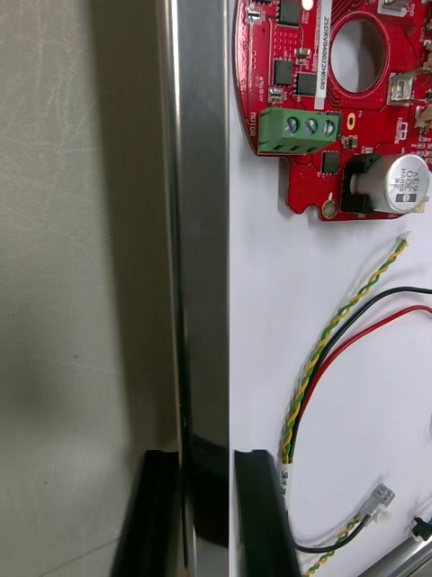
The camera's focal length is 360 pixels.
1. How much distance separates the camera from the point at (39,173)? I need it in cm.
7.8
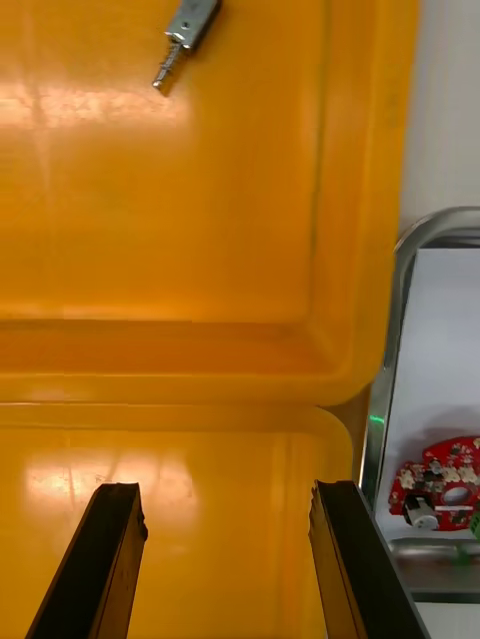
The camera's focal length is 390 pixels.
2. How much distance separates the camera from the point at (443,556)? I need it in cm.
28.1
